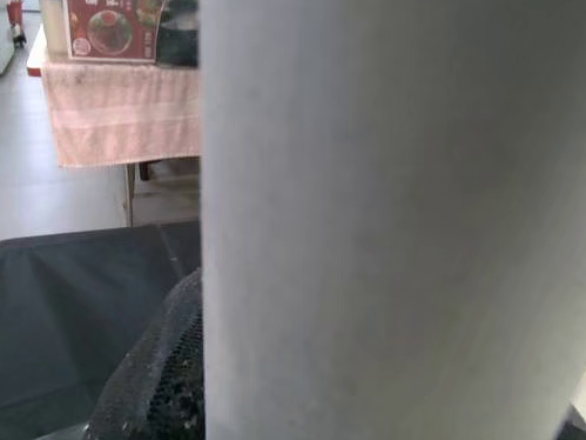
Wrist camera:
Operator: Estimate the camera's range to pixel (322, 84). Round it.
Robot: 4 centimetres.
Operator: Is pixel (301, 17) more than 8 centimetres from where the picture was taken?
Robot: No.
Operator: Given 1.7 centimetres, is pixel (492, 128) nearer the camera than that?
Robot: No.
